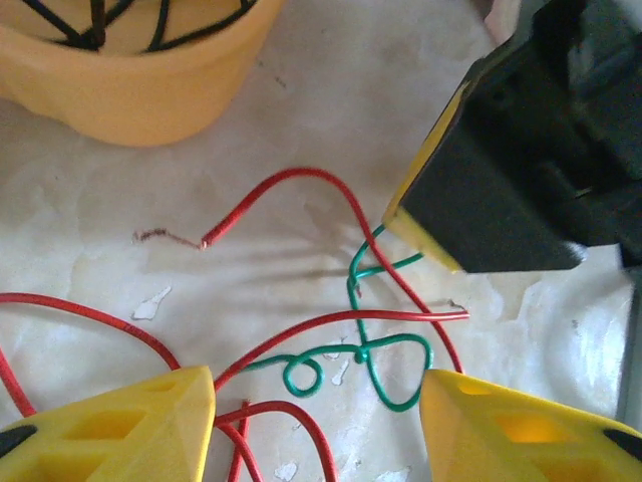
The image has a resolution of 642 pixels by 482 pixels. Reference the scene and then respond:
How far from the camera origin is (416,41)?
0.211 meters

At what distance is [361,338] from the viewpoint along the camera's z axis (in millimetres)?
163

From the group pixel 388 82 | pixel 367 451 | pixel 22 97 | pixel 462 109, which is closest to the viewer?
pixel 462 109

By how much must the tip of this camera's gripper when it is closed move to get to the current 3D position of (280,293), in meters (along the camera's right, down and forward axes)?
(-0.014, -0.015, 0.065)

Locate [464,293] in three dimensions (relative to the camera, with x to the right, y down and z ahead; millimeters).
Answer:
(70, 23, 182)

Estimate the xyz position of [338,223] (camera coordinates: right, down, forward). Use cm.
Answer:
(1.1, -0.9, 17.3)

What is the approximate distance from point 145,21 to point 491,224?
0.524 ft

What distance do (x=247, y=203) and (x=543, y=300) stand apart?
151mm

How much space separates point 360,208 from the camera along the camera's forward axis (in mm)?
177

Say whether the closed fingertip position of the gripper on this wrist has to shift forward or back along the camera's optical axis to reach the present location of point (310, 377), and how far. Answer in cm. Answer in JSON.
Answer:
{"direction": "forward", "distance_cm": 6.0}

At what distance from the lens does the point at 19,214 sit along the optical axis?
138 millimetres

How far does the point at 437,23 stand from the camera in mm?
218

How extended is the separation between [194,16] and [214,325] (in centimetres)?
13.4

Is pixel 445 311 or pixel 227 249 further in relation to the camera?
pixel 445 311

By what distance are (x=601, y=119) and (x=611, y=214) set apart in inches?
0.87

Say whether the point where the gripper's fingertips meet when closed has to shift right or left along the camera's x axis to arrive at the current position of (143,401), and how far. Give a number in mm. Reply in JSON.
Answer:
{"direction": "left", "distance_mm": 33}

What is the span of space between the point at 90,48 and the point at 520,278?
204 millimetres

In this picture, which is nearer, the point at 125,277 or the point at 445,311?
the point at 125,277

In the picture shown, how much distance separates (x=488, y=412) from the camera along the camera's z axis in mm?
70

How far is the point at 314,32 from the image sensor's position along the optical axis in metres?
0.193

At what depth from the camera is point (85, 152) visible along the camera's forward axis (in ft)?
0.491

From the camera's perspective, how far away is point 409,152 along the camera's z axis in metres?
0.192

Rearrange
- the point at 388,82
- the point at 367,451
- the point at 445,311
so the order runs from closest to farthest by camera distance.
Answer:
the point at 367,451 < the point at 445,311 < the point at 388,82

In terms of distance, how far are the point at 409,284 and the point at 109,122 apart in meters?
0.131

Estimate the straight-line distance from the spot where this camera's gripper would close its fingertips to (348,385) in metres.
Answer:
0.068

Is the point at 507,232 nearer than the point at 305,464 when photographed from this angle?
Yes

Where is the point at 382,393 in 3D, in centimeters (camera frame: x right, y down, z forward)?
(2.8, 6.0, 16.0)
